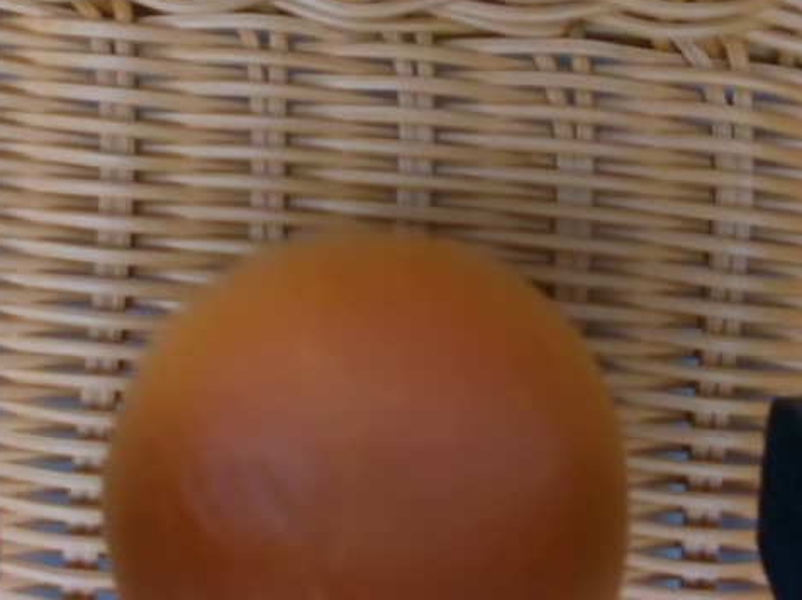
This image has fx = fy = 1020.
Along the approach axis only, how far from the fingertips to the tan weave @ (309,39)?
approx. 2.4in
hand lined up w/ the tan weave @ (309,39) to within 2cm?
no
